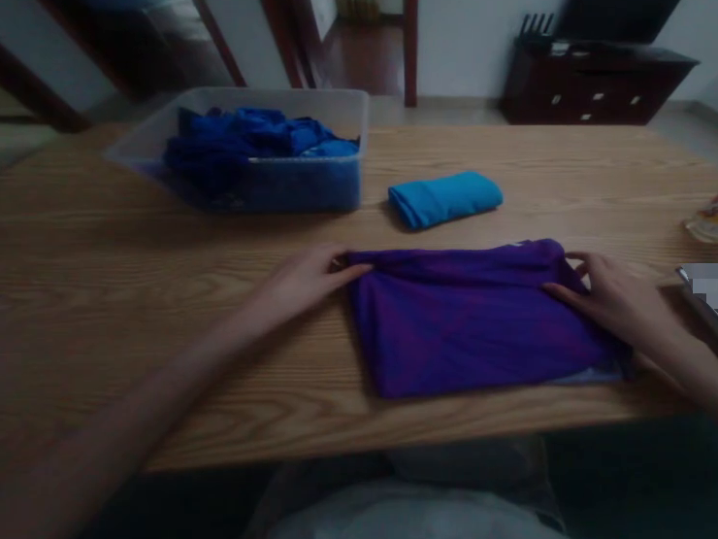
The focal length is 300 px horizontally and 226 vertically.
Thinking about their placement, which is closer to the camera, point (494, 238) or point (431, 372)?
point (431, 372)

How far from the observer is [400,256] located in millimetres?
355

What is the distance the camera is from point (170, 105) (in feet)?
1.626

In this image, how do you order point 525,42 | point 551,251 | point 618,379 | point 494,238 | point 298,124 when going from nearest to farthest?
point 618,379, point 551,251, point 494,238, point 298,124, point 525,42

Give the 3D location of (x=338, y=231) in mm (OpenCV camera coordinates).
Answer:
(-30, -78, 474)

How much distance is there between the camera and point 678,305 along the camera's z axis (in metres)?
0.316

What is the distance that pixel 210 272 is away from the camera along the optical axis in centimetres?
45.8

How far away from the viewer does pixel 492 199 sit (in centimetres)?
44.4

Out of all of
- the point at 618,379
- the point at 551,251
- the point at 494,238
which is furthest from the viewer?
the point at 494,238

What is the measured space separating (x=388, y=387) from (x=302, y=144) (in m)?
0.423

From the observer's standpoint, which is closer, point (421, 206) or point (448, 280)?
point (448, 280)

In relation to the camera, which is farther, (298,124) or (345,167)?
(298,124)

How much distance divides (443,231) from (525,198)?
18.8 cm

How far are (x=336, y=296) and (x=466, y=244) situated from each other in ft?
0.649

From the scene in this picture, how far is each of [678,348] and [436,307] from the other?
23.8 centimetres

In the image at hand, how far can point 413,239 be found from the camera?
433 millimetres

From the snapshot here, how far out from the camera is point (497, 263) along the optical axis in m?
0.359

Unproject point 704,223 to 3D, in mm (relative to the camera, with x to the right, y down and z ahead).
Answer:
(532, -88, 343)

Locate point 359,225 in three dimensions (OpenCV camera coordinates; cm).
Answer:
(0.2, -9.1, 47.3)

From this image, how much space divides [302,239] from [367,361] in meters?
0.254

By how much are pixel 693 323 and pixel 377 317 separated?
1.318ft

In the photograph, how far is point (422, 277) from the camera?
0.360 metres

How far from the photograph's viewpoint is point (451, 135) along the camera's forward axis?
2.055 ft
